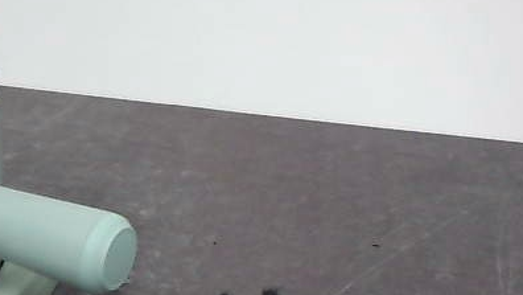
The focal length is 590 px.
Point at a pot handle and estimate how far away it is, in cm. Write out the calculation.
Pixel: (81, 245)
Edges: (18, 263), (41, 196)
Size in the image = √((41 − 18)² + (263 − 196)²) = 71 px
Actual size ≈ 2.8 cm
Depth = focal length × actual size / size in the image = 590 × 2.8 / 71 = 23.3 cm
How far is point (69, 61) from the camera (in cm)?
75.5
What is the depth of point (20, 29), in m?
0.74
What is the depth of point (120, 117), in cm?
69.7
